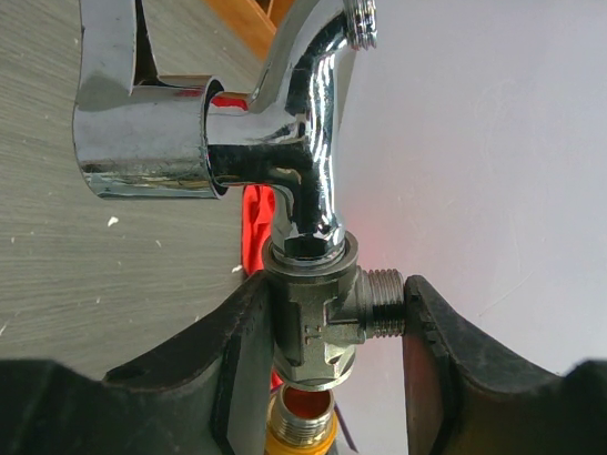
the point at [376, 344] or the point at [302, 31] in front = point at [302, 31]
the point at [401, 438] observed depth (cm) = 82.4
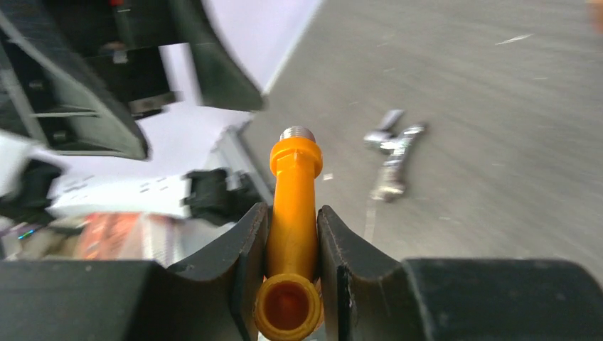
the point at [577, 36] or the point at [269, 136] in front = point at [577, 36]
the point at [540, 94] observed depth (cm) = 30.2
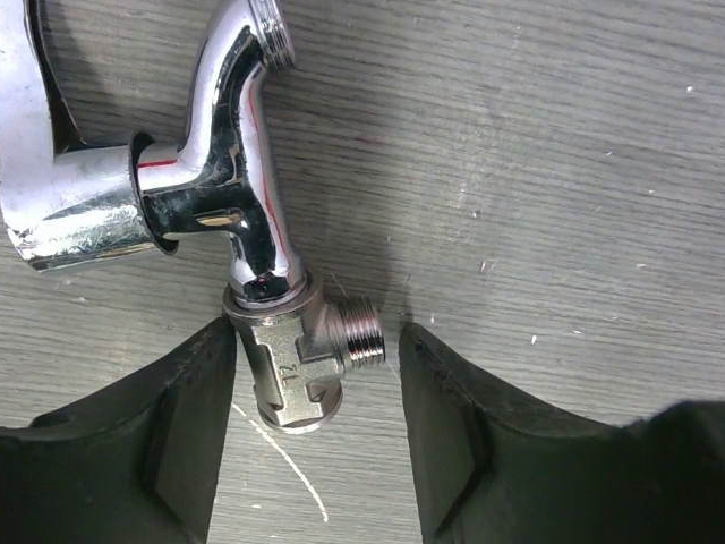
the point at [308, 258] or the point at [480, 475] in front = point at [480, 475]
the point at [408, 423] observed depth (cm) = 13.1
